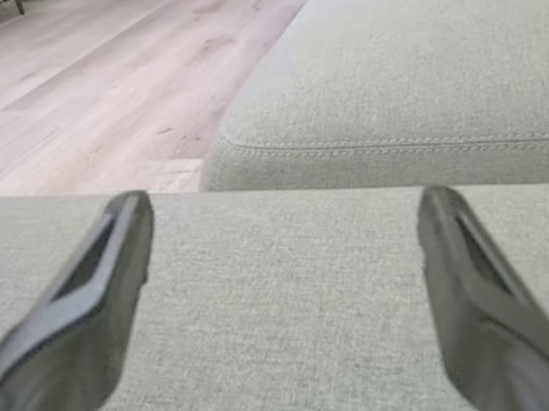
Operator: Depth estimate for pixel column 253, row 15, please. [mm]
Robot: 2282 millimeters
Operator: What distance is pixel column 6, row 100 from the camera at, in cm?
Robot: 188.5 centimeters
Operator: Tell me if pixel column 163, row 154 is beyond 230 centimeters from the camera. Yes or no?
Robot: no
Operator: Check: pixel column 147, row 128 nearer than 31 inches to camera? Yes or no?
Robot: no
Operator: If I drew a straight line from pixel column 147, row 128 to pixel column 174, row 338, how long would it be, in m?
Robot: 1.301 meters
